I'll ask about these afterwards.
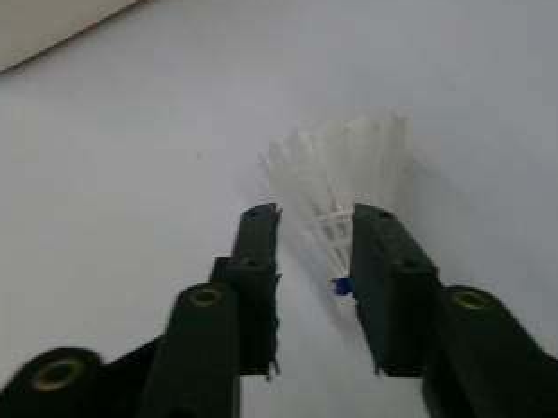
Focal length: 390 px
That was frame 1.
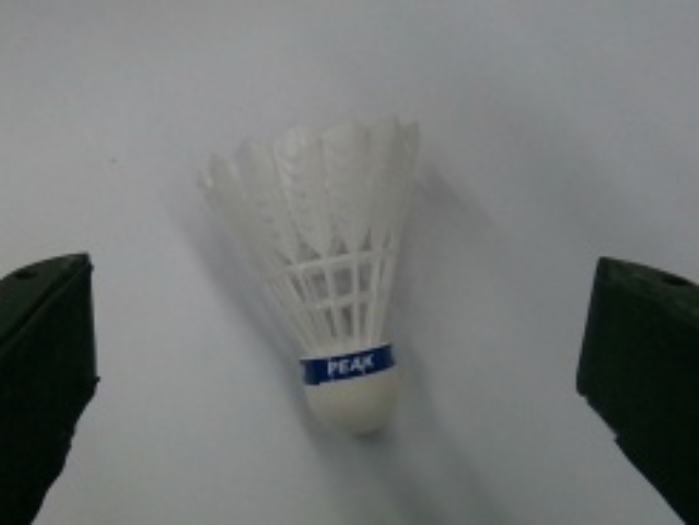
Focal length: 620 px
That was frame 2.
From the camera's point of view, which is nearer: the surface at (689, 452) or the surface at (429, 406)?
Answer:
Going with the surface at (689, 452).
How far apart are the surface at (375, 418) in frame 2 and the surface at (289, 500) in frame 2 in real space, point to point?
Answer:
I get 1.3in.
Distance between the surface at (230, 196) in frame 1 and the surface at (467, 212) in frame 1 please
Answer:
That's roughly 4.5in.
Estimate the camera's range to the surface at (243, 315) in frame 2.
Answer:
Roughly 7.5in from the viewpoint.
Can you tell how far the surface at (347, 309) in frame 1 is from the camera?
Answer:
The depth is 6.5in.
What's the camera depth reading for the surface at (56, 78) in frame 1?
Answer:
The depth is 9.6in.
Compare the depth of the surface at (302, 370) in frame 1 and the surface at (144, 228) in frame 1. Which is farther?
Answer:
The surface at (144, 228) in frame 1 is the farther one.
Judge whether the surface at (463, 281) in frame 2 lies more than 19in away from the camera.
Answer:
no
